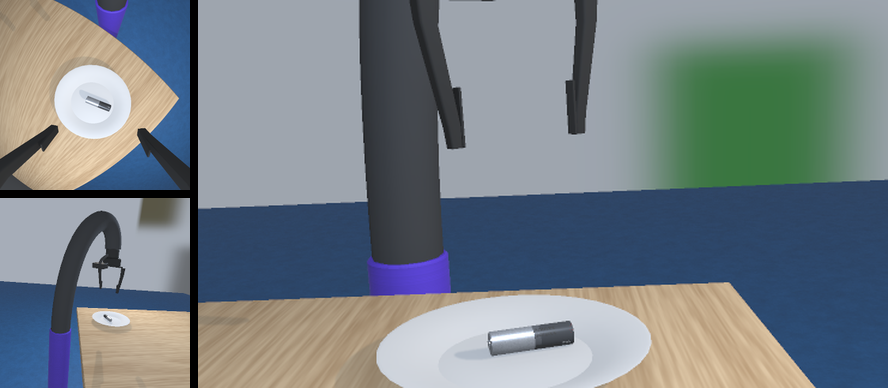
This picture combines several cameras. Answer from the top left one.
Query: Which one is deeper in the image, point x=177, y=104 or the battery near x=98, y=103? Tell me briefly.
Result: point x=177, y=104
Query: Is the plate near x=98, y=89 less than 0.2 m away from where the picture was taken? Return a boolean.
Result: false
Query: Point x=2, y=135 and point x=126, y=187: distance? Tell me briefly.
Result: About 1.890 m.
